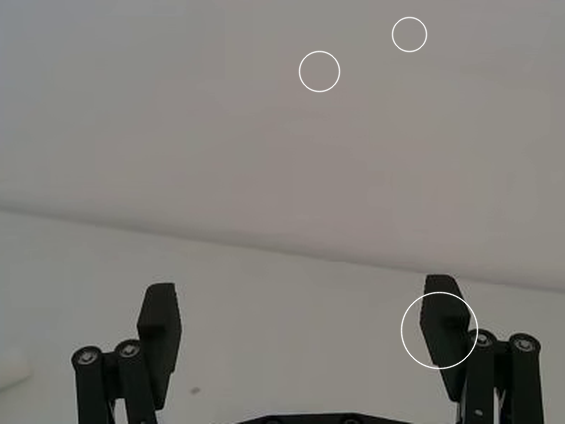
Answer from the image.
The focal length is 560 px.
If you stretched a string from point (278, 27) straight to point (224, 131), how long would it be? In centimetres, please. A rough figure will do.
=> 9 cm
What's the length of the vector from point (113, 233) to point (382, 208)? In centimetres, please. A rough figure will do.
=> 22 cm
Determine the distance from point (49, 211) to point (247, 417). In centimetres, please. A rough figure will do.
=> 28 cm
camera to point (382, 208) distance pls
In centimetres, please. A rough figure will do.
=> 42 cm
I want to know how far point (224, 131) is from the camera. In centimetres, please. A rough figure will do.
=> 42 cm
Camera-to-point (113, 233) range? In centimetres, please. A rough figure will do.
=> 45 cm
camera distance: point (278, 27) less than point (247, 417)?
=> nope
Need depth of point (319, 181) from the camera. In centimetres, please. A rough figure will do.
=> 42 cm
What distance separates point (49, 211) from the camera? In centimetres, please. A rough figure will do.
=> 48 cm
